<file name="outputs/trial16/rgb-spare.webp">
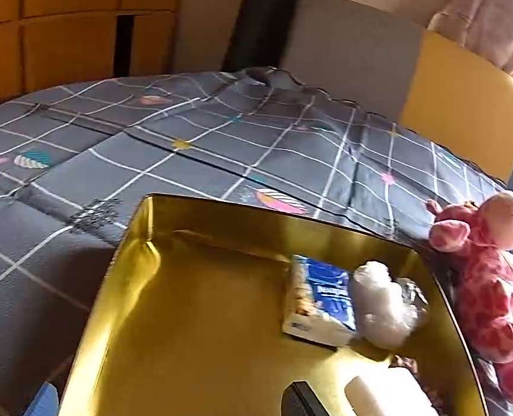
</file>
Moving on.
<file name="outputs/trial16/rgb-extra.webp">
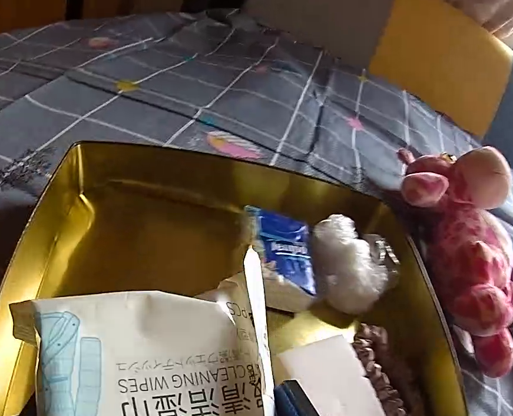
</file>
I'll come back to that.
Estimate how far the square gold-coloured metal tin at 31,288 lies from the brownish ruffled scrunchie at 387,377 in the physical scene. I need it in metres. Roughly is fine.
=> About 0.24 m apart.
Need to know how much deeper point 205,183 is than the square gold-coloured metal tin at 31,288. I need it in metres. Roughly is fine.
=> Just about 0.11 m.
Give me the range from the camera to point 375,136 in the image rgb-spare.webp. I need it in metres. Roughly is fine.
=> I'd say 0.76 m.
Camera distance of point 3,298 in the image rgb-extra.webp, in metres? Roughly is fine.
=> Approximately 0.14 m.
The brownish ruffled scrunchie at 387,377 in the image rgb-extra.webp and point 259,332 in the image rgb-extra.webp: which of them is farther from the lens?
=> My answer is the brownish ruffled scrunchie at 387,377 in the image rgb-extra.webp.
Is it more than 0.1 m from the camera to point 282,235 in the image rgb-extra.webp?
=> Yes.
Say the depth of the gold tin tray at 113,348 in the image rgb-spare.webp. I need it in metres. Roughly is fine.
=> Around 0.22 m.
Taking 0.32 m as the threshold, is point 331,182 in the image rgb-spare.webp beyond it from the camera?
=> Yes.
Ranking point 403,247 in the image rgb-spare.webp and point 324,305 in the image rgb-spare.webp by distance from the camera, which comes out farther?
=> Point 403,247 in the image rgb-spare.webp is further away.
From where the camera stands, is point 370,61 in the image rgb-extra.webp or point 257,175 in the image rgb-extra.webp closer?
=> Point 257,175 in the image rgb-extra.webp.
